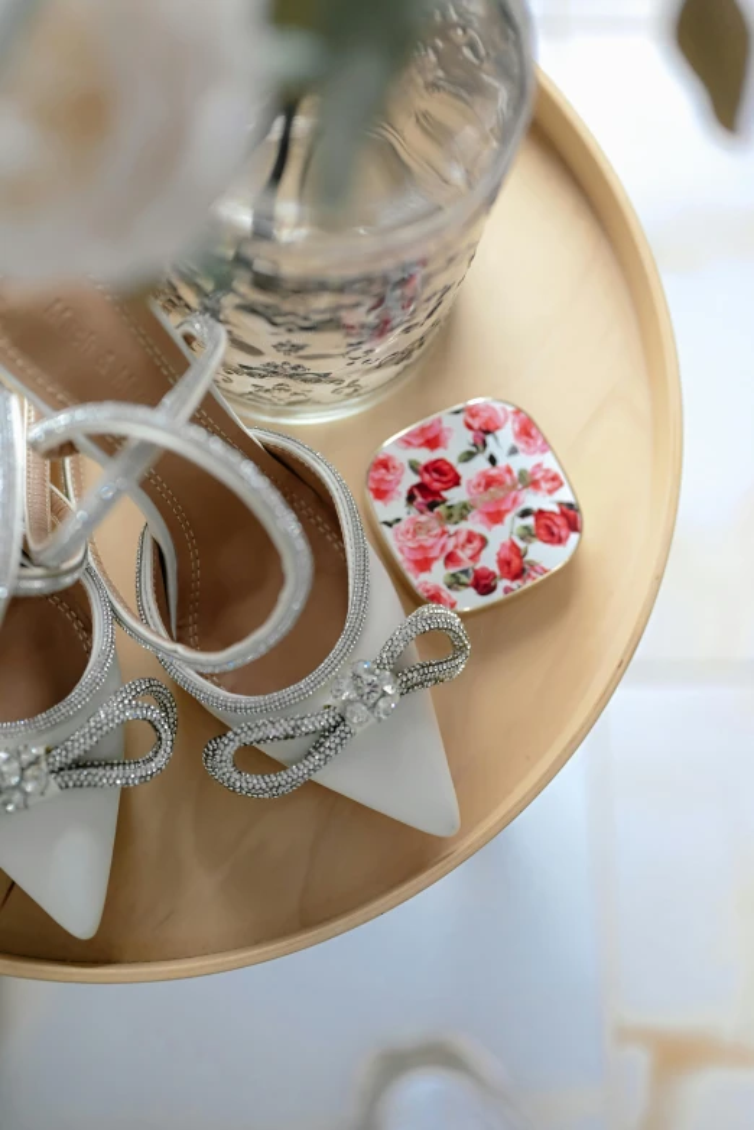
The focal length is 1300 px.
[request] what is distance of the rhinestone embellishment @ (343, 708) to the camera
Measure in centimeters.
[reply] 37.4
